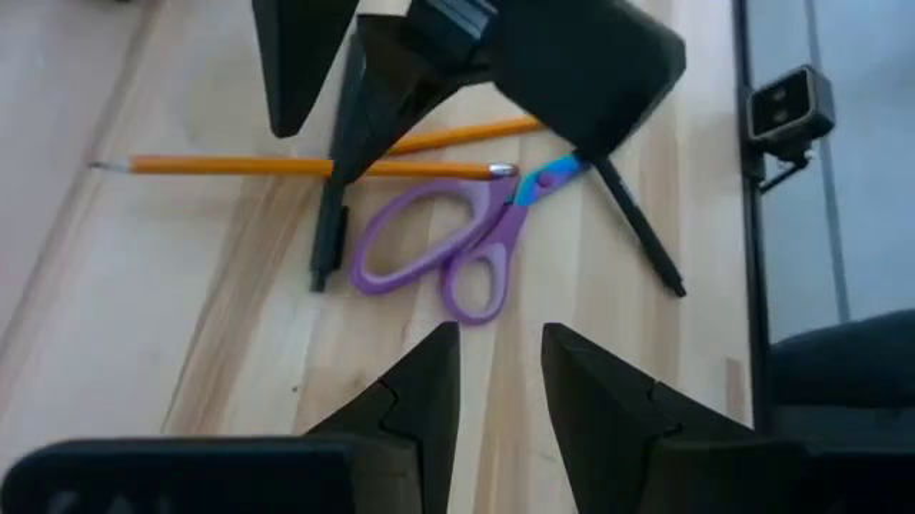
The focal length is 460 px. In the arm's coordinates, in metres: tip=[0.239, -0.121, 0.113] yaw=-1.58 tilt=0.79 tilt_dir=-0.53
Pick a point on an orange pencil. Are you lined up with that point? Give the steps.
Orange pencil: pixel (245, 166)
Going straight down, the gripper lands at: (371, 375)
Error right in the picture ≈ -0.063 m
Error up in the picture ≈ 0.078 m
Picture right, in the arm's axes = (cos(yaw), sin(yaw)) = (cos(-1.58), sin(-1.58)) = (-0.009, -1.000)
Picture up, in the arm's axes = (-sin(yaw), cos(yaw)) = (1.000, -0.009)
Move = error right × picture right + error up × picture up = -0.063 × (-0.009, -1.000) + 0.078 × (1.000, -0.009) = (0.079, 0.062) m
Target = tip + move = (0.239, -0.121) + (0.079, 0.062) = (0.318, -0.059) m
Length of the move = √(0.079² + 0.062²) = 0.100 m
Lined up (within 0.02 m)? 0.100 ≥ 0.02, so no
